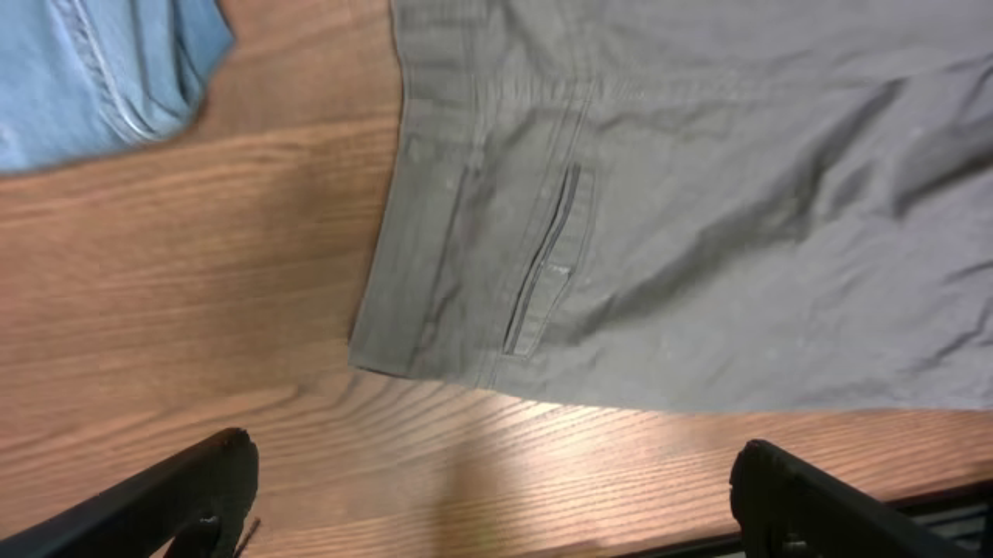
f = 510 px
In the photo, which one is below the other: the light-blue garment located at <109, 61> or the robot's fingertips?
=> The robot's fingertips
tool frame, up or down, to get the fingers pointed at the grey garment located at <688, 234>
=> Down
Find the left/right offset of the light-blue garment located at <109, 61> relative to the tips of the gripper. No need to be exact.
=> Left: 7 inches
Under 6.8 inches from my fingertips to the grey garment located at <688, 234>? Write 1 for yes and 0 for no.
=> 0
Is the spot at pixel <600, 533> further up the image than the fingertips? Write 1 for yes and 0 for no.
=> 0
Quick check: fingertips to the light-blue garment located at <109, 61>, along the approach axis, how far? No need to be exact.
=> 7 inches
